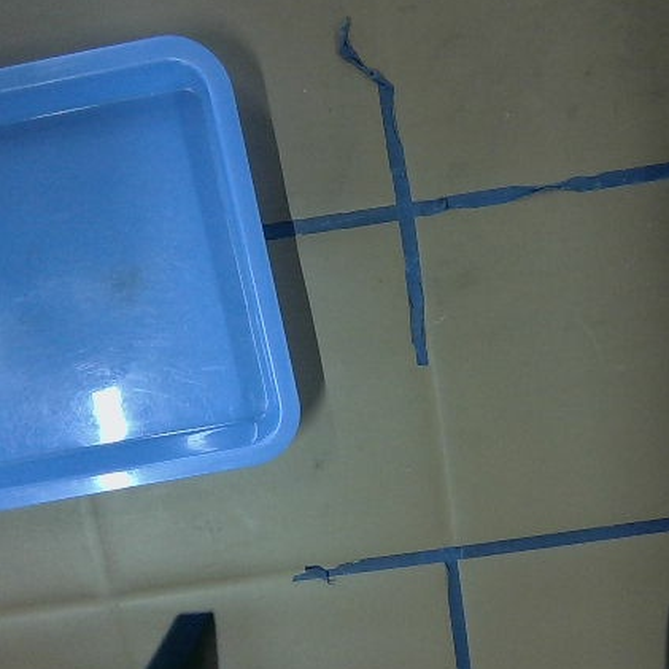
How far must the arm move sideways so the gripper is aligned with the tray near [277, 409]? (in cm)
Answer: Left: 8.1 centimeters
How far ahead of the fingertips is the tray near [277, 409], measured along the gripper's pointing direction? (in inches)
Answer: About 12.6 inches
